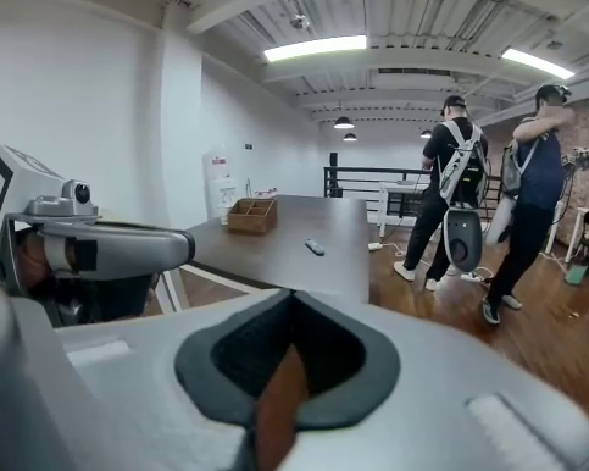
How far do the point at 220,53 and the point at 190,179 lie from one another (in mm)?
1937

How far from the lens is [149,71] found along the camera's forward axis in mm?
1140

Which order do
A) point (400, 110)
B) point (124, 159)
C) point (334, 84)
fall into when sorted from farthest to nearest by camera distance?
point (400, 110), point (334, 84), point (124, 159)

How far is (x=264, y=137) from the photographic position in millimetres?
3322

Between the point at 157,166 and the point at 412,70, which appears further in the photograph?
the point at 412,70

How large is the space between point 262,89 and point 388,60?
2.387m

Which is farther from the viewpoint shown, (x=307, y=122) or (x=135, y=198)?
(x=307, y=122)

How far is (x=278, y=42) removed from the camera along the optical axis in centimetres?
190.0

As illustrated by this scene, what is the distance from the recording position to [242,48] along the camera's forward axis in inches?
77.37

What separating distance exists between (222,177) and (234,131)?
0.934 meters

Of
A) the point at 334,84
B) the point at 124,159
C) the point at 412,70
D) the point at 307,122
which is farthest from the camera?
the point at 307,122

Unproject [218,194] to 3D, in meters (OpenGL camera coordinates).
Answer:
(-0.994, 0.515, -2.274)

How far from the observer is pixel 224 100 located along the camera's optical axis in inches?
87.29

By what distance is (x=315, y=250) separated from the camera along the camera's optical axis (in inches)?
24.50

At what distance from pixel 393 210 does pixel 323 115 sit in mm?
3852

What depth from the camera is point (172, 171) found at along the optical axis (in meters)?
1.599

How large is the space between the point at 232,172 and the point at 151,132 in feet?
4.700

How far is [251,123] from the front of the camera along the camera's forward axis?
2900 mm

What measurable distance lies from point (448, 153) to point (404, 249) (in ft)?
4.848

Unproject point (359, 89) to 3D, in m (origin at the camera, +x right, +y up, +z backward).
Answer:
(1.675, 3.573, -3.621)

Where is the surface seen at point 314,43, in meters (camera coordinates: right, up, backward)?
(0.230, 2.022, -1.335)

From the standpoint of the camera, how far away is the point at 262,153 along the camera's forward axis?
340.6cm
